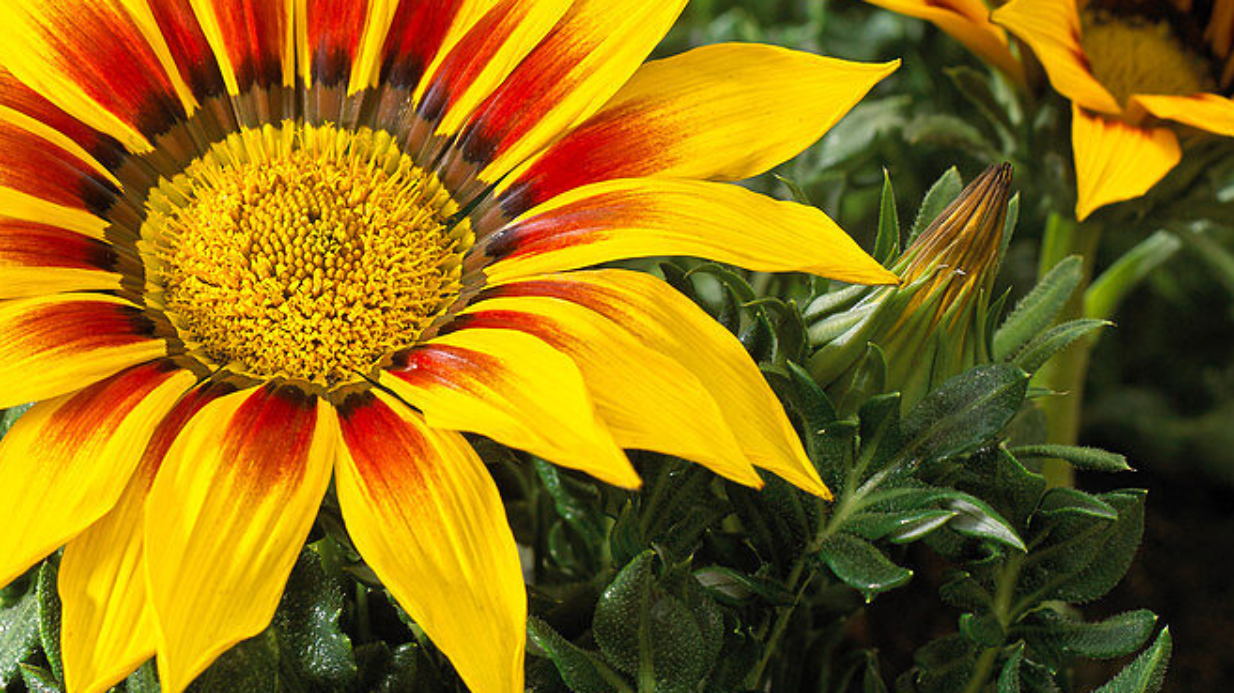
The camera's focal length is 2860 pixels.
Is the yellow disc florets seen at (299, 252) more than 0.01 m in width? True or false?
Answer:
True.
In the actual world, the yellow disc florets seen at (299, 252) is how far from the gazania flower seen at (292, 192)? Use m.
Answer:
0.008
